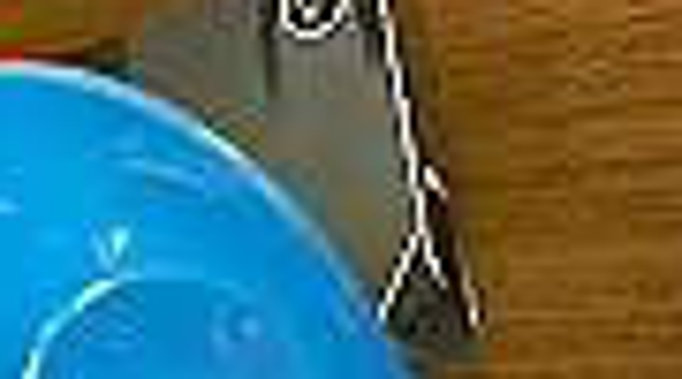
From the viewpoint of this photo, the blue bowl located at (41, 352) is 18.5 centimeters away.
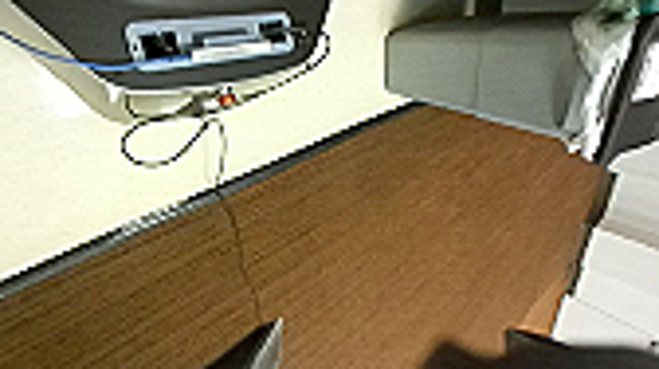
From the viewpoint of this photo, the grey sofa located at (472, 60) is 92.9 centimeters away.
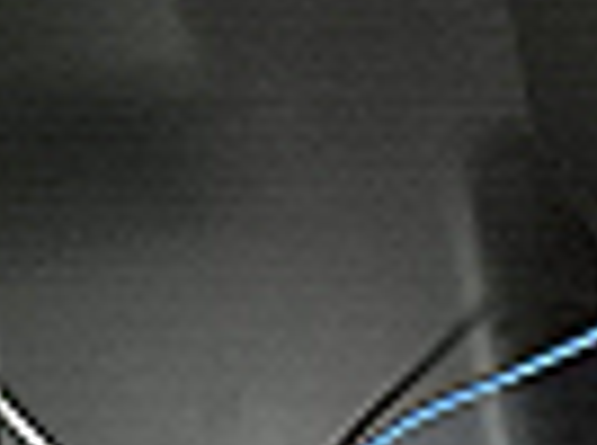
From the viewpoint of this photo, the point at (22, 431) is 28.2 centimeters away.
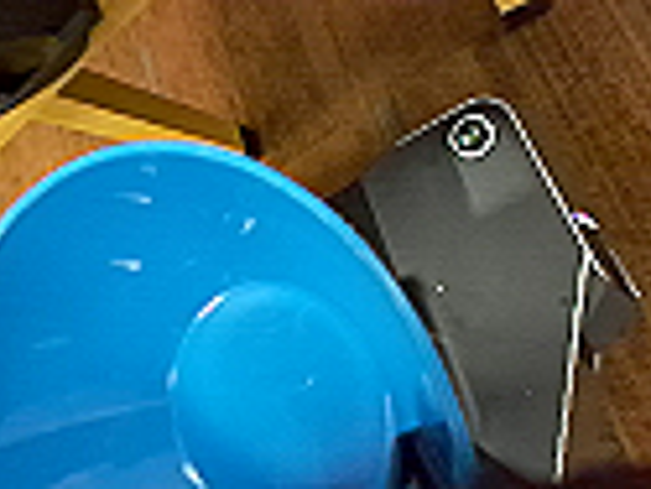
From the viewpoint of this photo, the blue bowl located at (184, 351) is 19.5 centimeters away.
